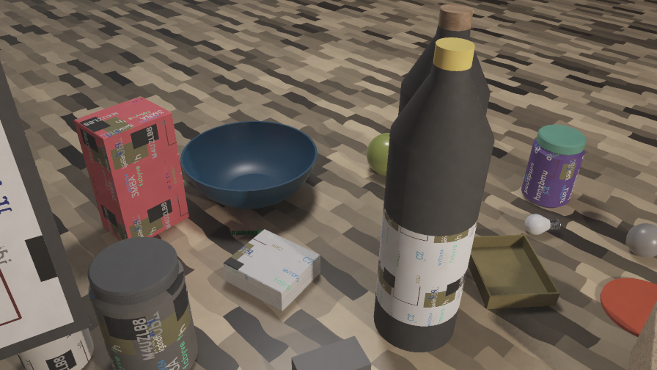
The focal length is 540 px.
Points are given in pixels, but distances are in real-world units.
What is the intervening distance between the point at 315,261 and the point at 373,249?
0.309ft

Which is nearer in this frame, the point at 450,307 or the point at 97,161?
the point at 450,307

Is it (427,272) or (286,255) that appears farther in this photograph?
(286,255)

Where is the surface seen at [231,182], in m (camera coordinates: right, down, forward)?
(-0.144, -0.004, 0.804)

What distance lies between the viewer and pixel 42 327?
0.368m

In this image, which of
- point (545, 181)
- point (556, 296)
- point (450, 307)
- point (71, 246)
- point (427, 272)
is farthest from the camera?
point (545, 181)

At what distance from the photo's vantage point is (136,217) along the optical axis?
26.42 inches

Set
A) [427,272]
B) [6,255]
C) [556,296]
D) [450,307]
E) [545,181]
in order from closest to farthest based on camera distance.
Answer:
1. [6,255]
2. [427,272]
3. [450,307]
4. [556,296]
5. [545,181]

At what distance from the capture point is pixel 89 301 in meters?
0.610

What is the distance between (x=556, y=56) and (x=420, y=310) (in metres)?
0.955

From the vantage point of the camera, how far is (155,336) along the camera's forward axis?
0.476 meters

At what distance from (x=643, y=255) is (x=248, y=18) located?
1129 millimetres

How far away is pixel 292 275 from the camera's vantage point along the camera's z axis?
60.6cm

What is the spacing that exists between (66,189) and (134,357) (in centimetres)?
40.0

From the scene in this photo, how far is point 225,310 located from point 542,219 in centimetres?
41.7

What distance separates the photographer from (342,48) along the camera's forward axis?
4.220 ft

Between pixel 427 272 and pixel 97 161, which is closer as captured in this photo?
pixel 427 272

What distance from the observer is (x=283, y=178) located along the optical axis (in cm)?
81.0

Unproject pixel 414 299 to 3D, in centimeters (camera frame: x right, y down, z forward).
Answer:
(8.2, 11.0, 51.8)

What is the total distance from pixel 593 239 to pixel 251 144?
504mm

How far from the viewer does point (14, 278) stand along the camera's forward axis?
1.114 ft

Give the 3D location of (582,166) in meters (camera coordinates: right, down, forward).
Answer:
(0.405, -0.030, 0.863)

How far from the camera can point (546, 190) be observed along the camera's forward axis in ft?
2.457
